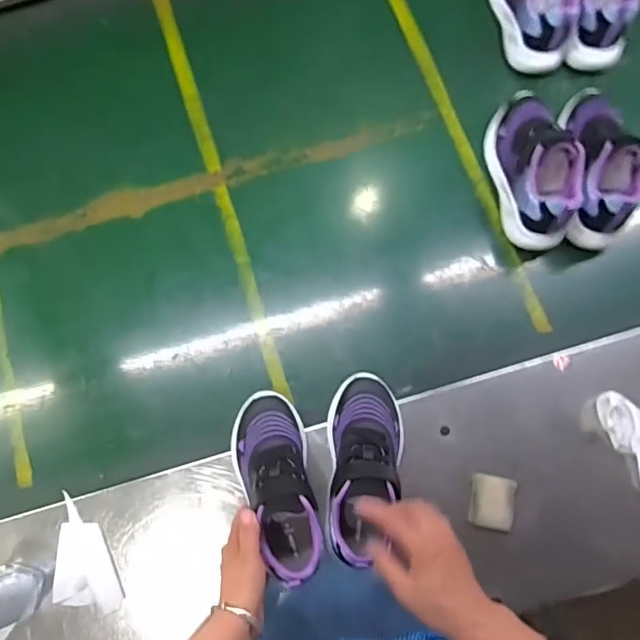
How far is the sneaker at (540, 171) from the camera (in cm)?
64.4
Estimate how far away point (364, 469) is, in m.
0.503
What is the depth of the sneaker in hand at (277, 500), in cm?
54.1
